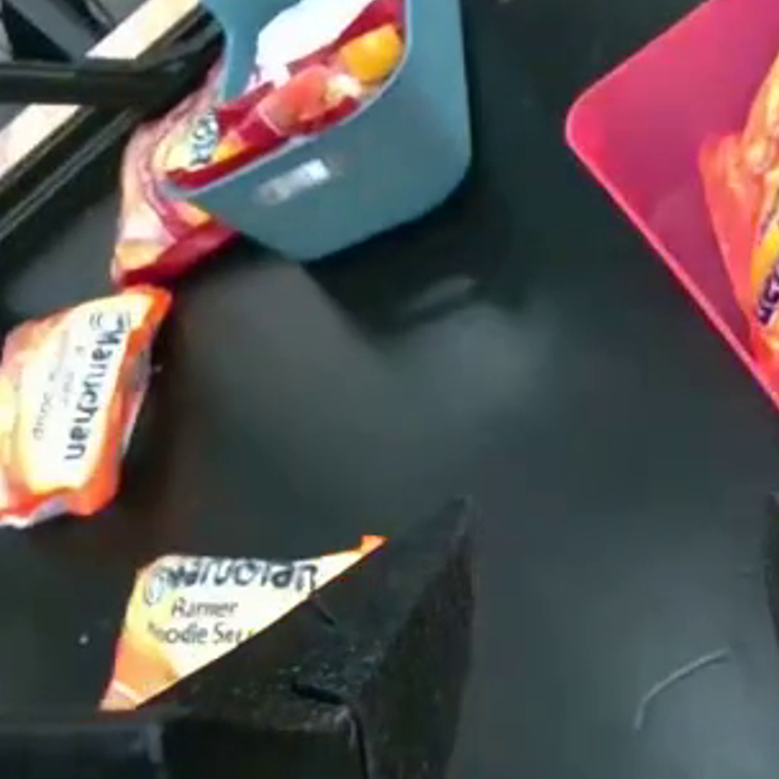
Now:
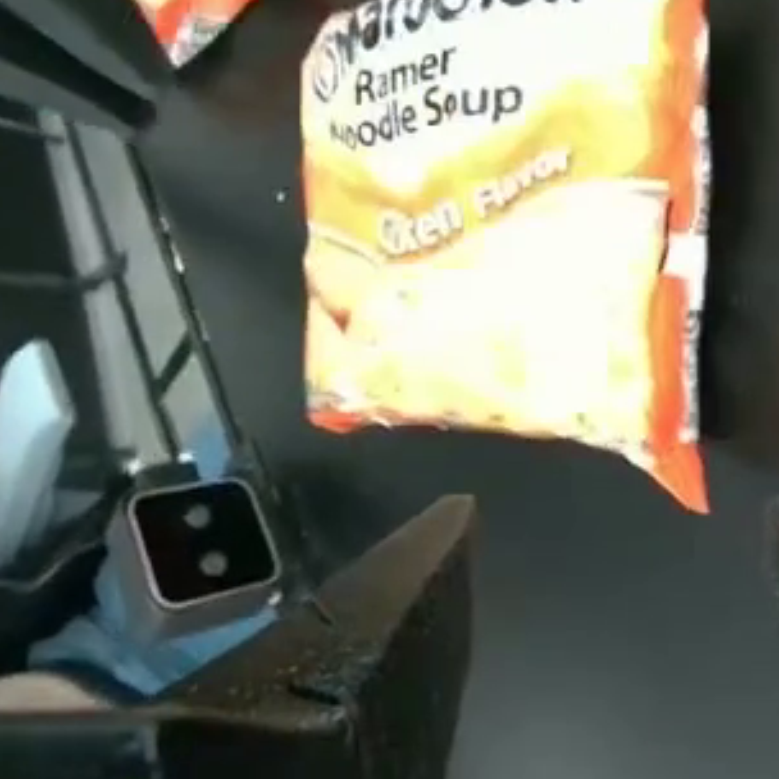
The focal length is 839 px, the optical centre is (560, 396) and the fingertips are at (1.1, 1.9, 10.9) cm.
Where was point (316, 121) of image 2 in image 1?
[139, 616]
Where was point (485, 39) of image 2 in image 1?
[258, 604]
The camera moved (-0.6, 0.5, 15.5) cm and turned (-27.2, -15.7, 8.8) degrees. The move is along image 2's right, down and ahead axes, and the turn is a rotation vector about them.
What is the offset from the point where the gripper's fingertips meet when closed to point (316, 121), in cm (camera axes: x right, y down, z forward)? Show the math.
Match in image 1: (139, 616)
Lens distortion: small
Without the rotation = (139, 616) rotated by (27.2, 15.7, -8.8) degrees = (410, 247)
Shift in y = 247 - 121 = 126 px
Pixels from centre = 247 - 396 = -149 px
Depth = (focal length * move down - pixels from centre * move ahead) / shift = (839 * 0.5 - (-149) * 15.5) / 126 = (419.5 - (-2309.5)) / 126 = 2729 / 126 = 21.7 cm
Right of the camera = (x - centre x) * depth / focal length = (316 - 560) * 21.7 / 839 = -6.3 cm
Down from the camera = (y - centre y) * depth / focal length = (121 - 396) * 21.7 / 839 = -7.1 cm
Offset = (right, down, depth) - fingertips = (-6.3, -7.1, 21.7) - (1.1, 1.9, 10.9) = (-7.4, -9.0, 10.8) cm
If I closed now, would that point be between the fingertips? no
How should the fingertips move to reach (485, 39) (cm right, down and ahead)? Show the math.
Match in image 1: (258, 604)
Lens distortion: small
Without the rotation = (258, 604) rotated by (27.2, 15.7, -8.8) degrees = (507, 221)
Shift in y = 221 - 39 = 182 px
Pixels from centre = 221 - 396 = -175 px
Depth = (focal length * move down - pixels from centre * move ahead) / shift = (839 * 0.5 - (-175) * 15.5) / 182 = (419.5 - (-2712.5)) / 182 = 3132 / 182 = 17.2 cm
Right of the camera = (x - centre x) * depth / focal length = (485 - 560) * 17.2 / 839 = -1.5 cm
Down from the camera = (y - centre y) * depth / focal length = (39 - 396) * 17.2 / 839 = -7.3 cm
Offset = (right, down, depth) - fingertips = (-1.5, -7.3, 17.2) - (1.1, 1.9, 10.9) = (-2.6, -9.2, 6.3) cm
If I closed now, would that point be between the fingertips? no
